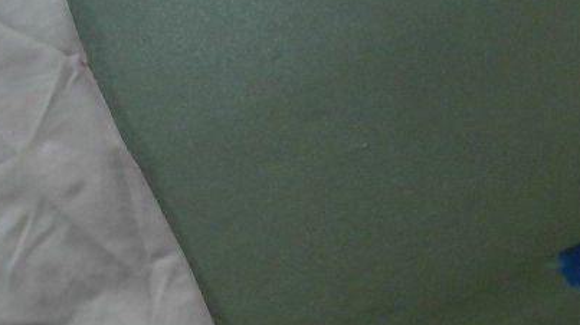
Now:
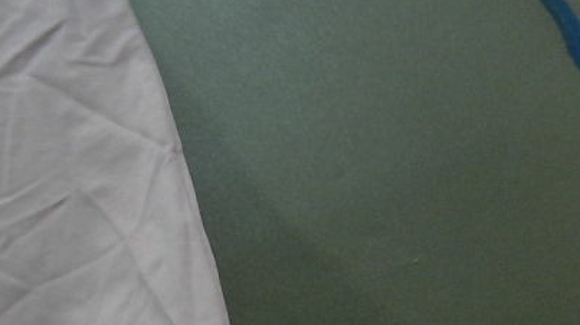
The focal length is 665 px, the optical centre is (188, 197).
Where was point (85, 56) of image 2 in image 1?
out of view
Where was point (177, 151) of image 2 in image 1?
[77, 47]
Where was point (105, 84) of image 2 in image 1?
out of view
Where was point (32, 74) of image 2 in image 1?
out of view
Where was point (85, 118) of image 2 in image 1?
out of view
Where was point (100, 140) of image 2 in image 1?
out of view
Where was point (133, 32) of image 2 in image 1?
out of view
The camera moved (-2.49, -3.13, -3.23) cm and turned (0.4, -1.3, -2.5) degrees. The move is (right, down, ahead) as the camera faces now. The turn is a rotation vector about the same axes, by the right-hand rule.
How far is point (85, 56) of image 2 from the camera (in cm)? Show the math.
In image 1: out of view, so can't triangulate
Depth by eye: about 26.6 cm
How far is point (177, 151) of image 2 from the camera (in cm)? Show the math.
In image 1: (77, 47)
Lens distortion: small
Without the rotation = (77, 47) rotated by (-0.4, 1.3, 2.5) degrees = (99, 48)
Parallax in y = 48 - 151 = -103 px
Pixels from centre = 48 - 197 = -149 px
Depth = (focal length * move down - pixels from centre * move ahead) / parallax = (665 * (-3.13) - (-149) * (-3.23)) / (-103) = (-2081.45 - 481.27) / (-103) = -2562.72 / (-103) = 24.9 cm
